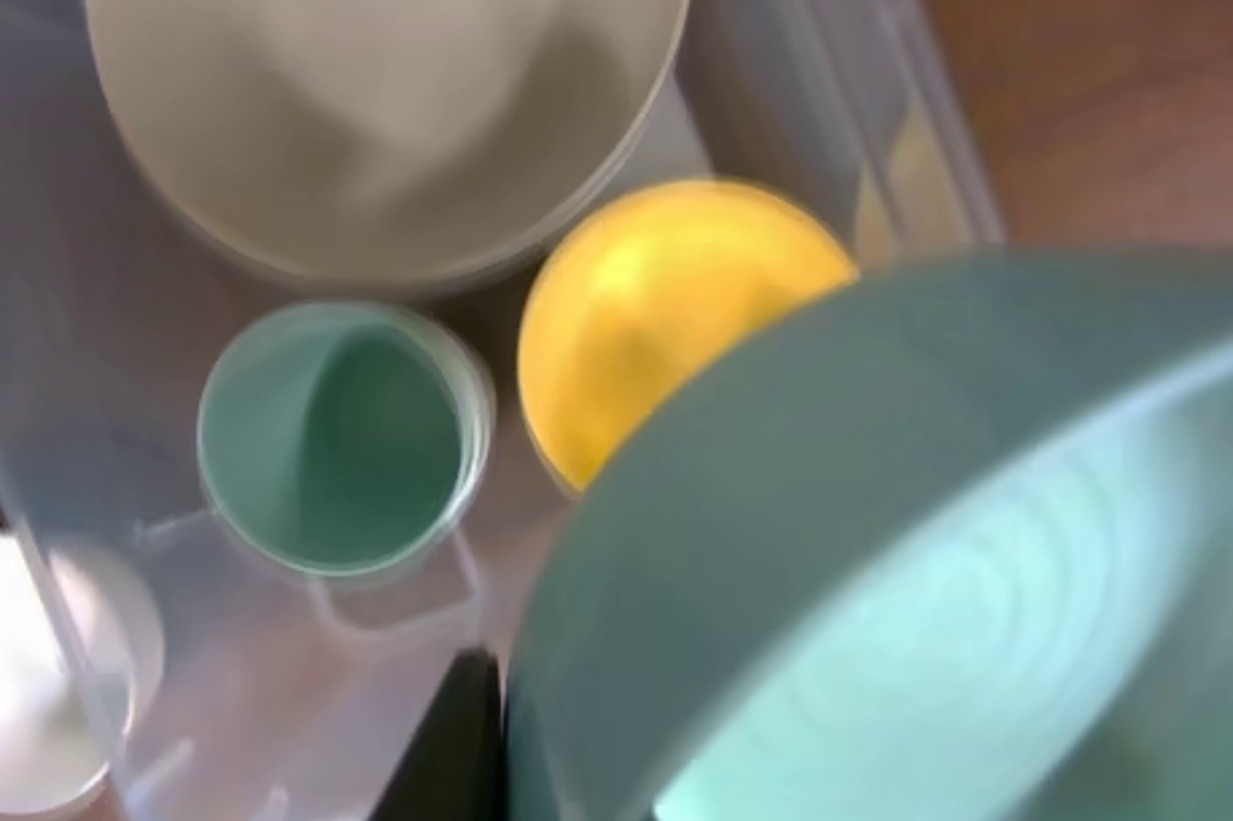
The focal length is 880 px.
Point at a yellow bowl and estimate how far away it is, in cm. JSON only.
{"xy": [701, 257], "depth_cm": 31.9}
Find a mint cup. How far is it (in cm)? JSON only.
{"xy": [348, 405], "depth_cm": 32.0}
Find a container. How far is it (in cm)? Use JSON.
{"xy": [84, 305], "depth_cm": 38.3}
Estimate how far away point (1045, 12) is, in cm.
31.7
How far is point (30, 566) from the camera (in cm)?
39.6
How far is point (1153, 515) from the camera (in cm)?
12.0
